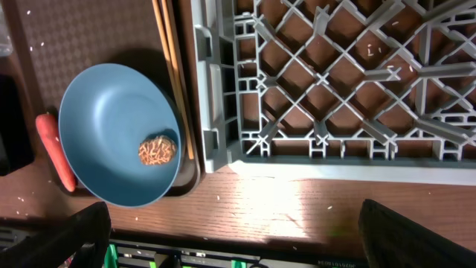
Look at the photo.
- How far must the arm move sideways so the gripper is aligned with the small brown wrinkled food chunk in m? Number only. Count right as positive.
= -0.111
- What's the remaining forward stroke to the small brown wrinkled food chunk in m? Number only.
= 0.227
